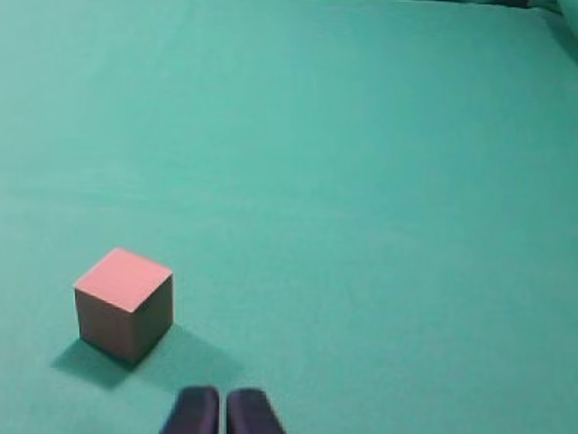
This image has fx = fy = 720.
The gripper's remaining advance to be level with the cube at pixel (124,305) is 0.153 m.
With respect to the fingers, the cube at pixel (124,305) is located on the left.
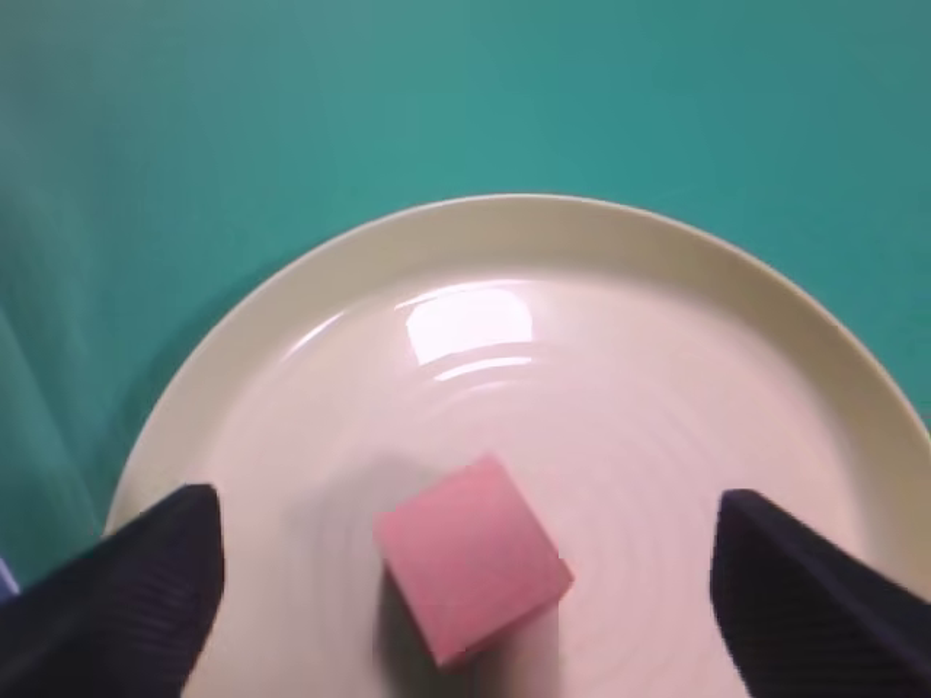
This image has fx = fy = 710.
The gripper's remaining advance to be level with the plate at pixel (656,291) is 0.089 m.
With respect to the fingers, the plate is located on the right.
